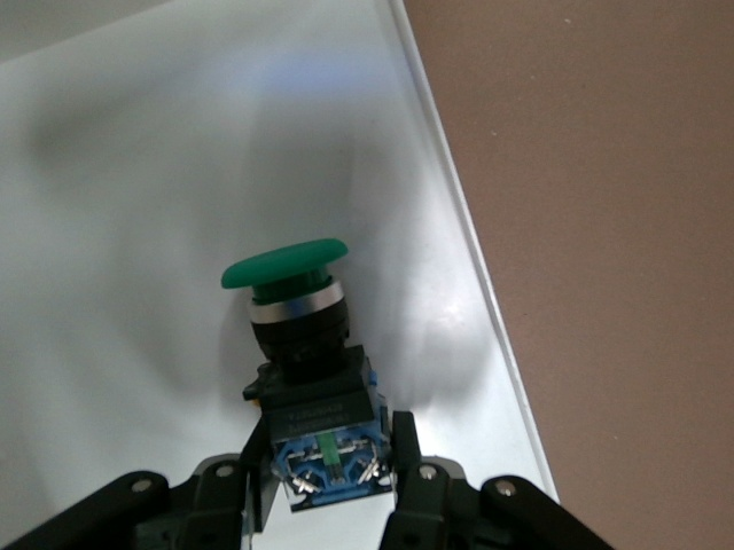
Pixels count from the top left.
**Tell me which of the point at 237,97 and the green-capped button at pixel 301,344 sits nearer to the lens.**
The green-capped button at pixel 301,344

**Which is more close to camera, the point at 112,186 or the point at 201,499?**
The point at 201,499

**Please report the distance between the lens and the point at 469,516.**
10.6 cm

**need distance the green-capped button at pixel 301,344 to the point at 168,188**
8.3 cm

**Camera-to-point at 170,89 range?**
15.9 cm

**How far from the camera would you say the point at 707,150 is?**
17.7 cm

**Need depth of the point at 168,188 from the camera.**
16.3 cm

